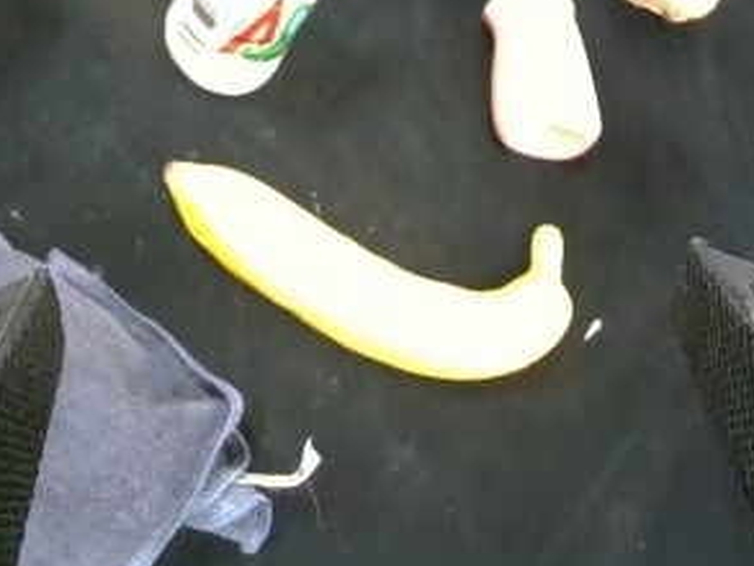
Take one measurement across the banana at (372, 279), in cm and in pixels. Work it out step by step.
Real span ≈ 15.8 cm
Edge pixels: (203, 249), (570, 316)
Apparent span = √((570 − 203)² + (316 − 249)²) = 373 px
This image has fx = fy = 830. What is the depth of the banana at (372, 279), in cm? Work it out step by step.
Depth = focal length × real span ÷ apparent span = 830 × 15.8 ÷ 373 = 35.2 cm
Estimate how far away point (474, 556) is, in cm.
32.1
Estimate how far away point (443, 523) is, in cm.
32.2
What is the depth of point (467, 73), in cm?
42.7
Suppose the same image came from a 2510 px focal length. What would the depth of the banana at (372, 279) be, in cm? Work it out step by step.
Depth = focal length × real span ÷ apparent span = 2510 × 15.8 ÷ 373 = 106.3 cm
